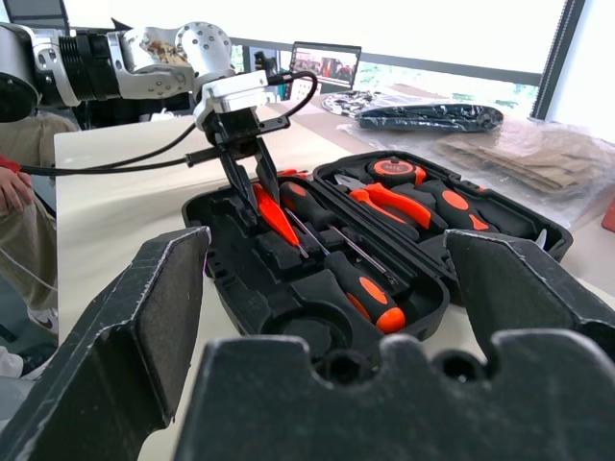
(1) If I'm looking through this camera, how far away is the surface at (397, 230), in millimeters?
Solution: Approximately 334 millimeters.
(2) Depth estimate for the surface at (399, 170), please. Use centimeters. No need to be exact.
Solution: It's 44 centimeters away.
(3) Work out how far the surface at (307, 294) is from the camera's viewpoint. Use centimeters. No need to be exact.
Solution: 27 centimeters, roughly.
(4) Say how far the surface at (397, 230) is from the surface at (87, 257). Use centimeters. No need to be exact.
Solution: About 28 centimeters, straight-line.
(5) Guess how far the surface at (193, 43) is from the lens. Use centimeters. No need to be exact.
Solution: The surface at (193, 43) sits about 36 centimeters away.
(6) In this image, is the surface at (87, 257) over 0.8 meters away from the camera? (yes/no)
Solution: No.
